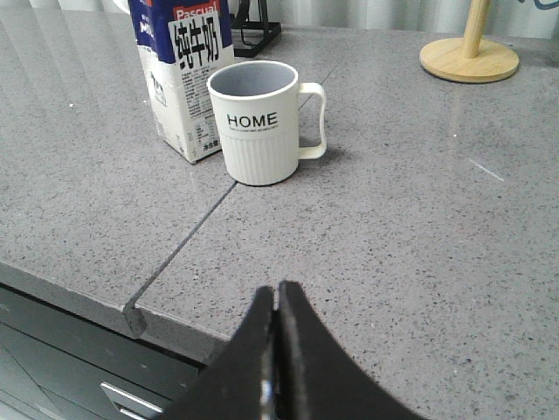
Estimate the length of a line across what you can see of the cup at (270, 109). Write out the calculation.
Physical size ≈ 11.4 cm
Opposite edges: (259, 61), (286, 177)
Size in pixels = √((286 − 259)² + (177 − 61)²) = 119 px
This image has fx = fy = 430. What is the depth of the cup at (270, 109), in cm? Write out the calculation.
Distance = focal length × physical size ÷ size in pixels = 430 × 11.4 ÷ 119 = 41.2 cm
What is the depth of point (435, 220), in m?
0.367
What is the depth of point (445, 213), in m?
0.373
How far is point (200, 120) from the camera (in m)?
0.436
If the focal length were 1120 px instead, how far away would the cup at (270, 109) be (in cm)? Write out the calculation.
Distance = focal length × physical size ÷ size in pixels = 1120 × 11.4 ÷ 119 = 107.3 cm
